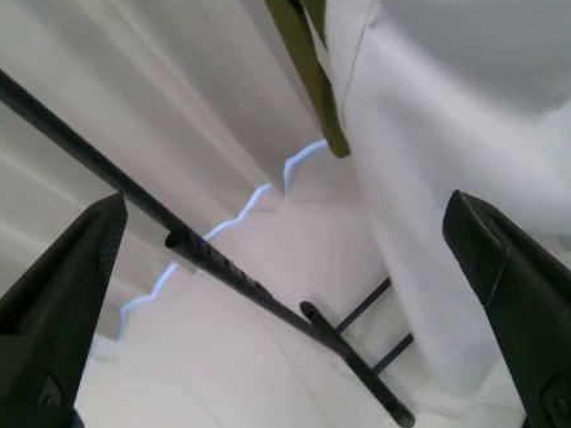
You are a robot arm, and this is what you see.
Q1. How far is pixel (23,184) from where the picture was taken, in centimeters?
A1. 100.1

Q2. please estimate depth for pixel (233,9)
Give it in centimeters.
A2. 105.7

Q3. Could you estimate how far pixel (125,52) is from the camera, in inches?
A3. 38.0

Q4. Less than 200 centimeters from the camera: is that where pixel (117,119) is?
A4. Yes

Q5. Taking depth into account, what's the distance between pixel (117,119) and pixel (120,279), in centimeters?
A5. 59.6

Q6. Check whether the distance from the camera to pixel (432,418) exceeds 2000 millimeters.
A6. No

